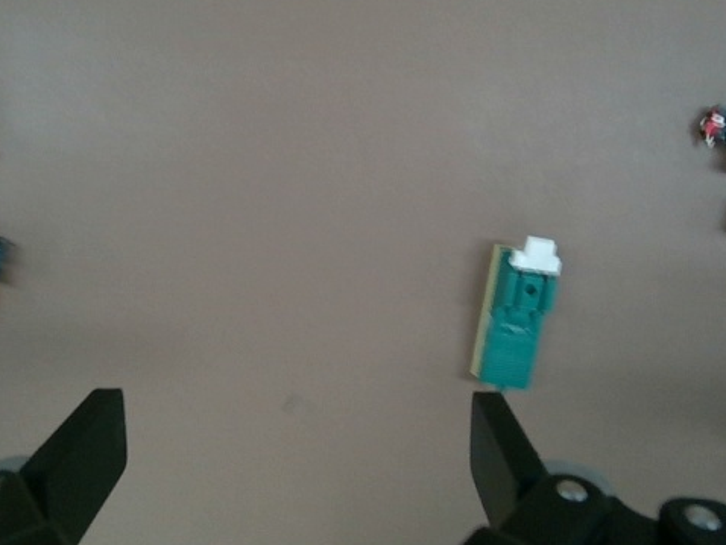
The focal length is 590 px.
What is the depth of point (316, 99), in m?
0.522
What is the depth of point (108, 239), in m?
0.518
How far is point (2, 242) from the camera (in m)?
0.513
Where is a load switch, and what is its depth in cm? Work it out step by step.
Location: (518, 318)
Opposite edges: (479, 305), (543, 318)
Apparent span = √((543 − 479)² + (318 − 305)²) = 65 px
Actual span ≈ 5.5 cm
Depth = focal length × actual span ÷ apparent span = 590 × 5.5 ÷ 65 = 49.9 cm
